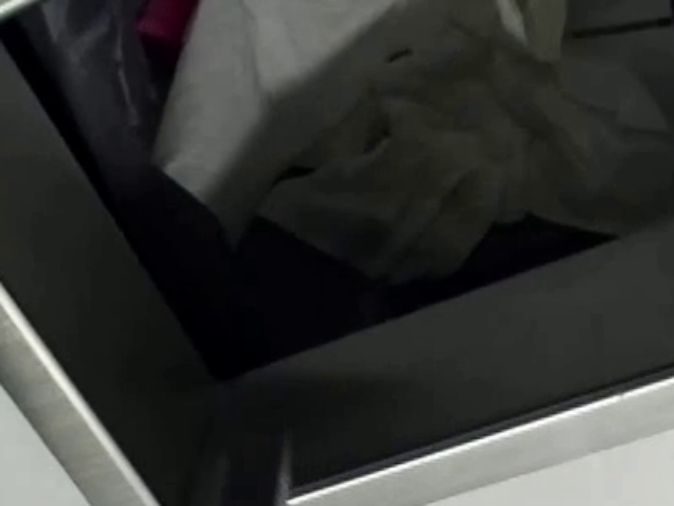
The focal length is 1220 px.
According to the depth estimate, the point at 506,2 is 0.450 meters from the camera.
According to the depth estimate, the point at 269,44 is 0.489 meters from the camera.
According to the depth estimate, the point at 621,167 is 0.498 meters from the camera.
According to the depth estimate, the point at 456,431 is 0.341 meters from the camera.
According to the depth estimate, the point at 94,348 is 0.358 meters from the camera.
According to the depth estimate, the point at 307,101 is 0.505 meters from the camera.
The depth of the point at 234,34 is 0.483 meters.
